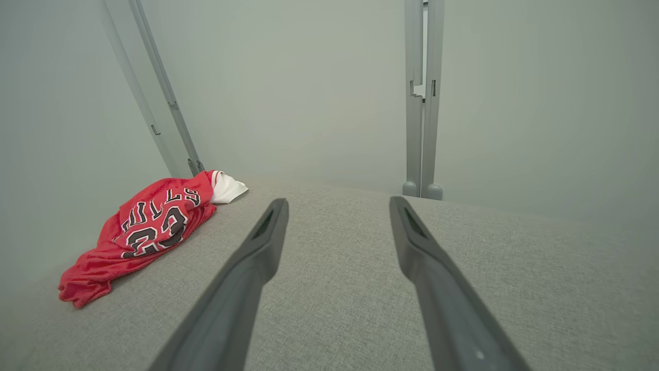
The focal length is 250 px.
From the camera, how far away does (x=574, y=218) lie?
0.540m

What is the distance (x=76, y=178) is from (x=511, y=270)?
3.369 ft

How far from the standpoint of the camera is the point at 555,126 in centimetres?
49.0

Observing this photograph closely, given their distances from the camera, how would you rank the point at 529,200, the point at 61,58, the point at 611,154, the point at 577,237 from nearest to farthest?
1. the point at 577,237
2. the point at 611,154
3. the point at 529,200
4. the point at 61,58

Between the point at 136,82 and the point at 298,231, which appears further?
the point at 136,82

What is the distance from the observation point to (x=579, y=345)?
0.177 m

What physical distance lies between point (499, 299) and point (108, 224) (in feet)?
1.805

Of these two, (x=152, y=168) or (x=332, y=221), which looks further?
(x=152, y=168)

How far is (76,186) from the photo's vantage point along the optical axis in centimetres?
71.0

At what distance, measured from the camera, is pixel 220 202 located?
46.6 centimetres

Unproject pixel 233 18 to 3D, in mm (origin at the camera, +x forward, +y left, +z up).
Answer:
(765, 291, 508)

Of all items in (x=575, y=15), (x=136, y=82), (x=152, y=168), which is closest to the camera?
(x=575, y=15)

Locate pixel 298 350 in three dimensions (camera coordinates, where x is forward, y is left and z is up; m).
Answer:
(0.209, 0.025, -0.138)

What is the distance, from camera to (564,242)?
27.6 cm

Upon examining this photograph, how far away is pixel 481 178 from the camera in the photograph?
23.99 inches

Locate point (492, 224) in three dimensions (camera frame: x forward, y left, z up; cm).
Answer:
(32.3, -21.1, -5.2)

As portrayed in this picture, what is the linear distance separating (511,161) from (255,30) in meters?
0.770

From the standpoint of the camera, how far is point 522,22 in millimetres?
449

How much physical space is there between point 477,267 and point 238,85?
884mm

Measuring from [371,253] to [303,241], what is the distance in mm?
90

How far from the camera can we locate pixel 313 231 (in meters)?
0.348

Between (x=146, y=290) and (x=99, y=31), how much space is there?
0.829 m

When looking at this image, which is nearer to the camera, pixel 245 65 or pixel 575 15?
pixel 575 15
